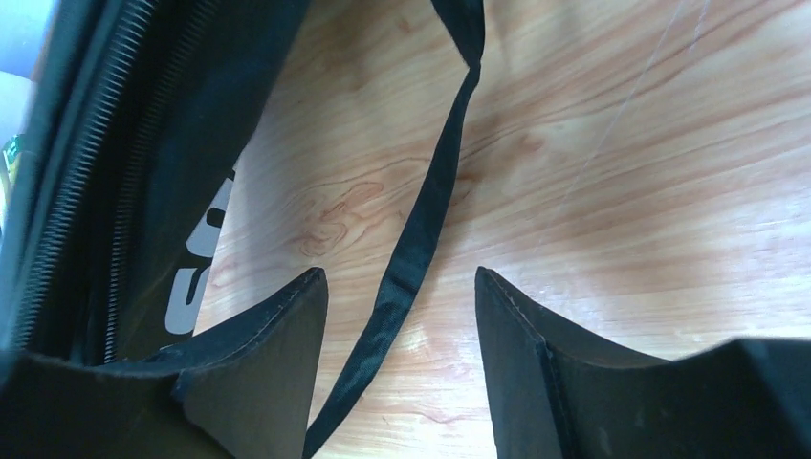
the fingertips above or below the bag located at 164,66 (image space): below
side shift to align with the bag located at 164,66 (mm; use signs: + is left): 54
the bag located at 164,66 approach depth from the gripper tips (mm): 15
